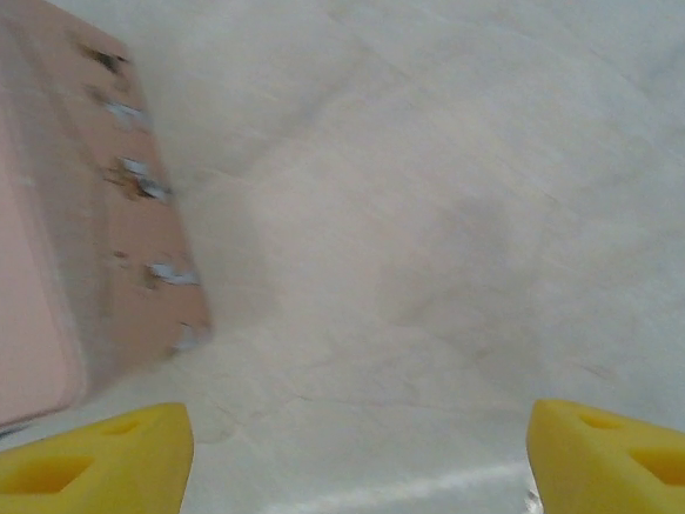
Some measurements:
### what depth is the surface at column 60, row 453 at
7.3cm

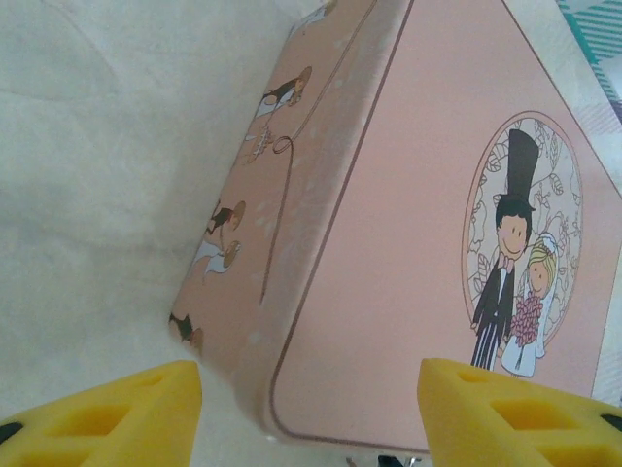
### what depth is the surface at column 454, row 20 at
13.7cm

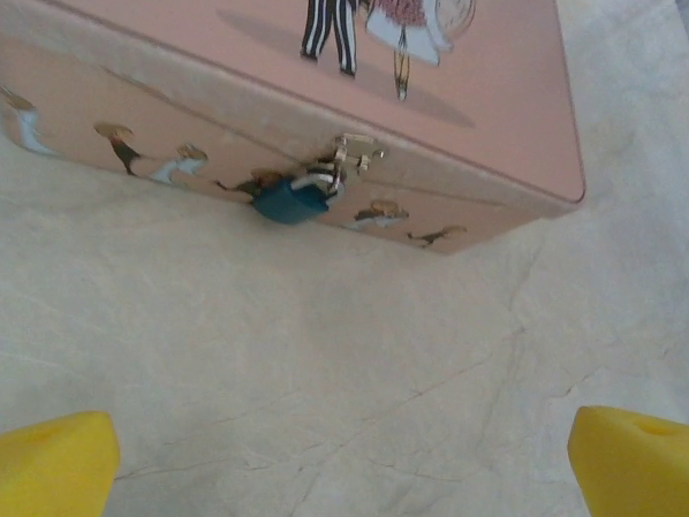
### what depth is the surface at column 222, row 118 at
15.1cm

